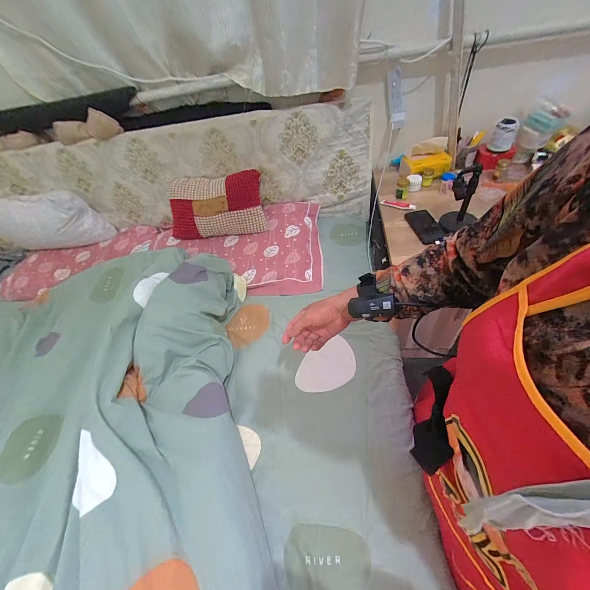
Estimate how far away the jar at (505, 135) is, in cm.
100.4
